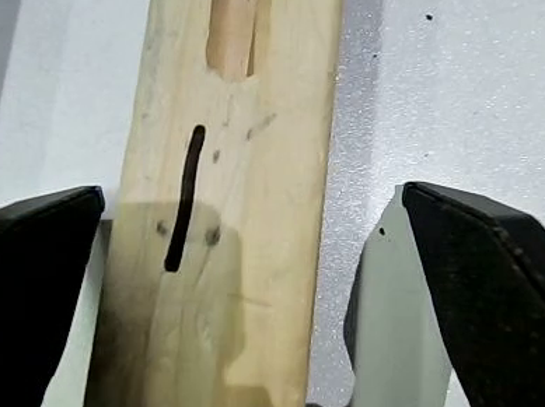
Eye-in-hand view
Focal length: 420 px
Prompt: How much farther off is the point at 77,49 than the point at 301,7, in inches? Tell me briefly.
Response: 1.1in.

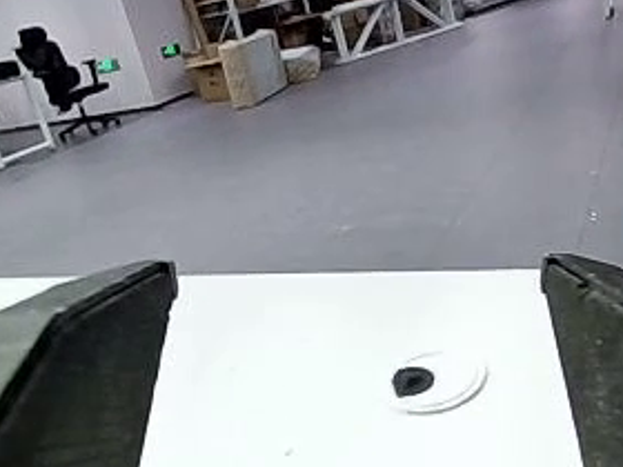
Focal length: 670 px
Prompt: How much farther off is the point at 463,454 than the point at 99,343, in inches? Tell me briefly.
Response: 9.1in.

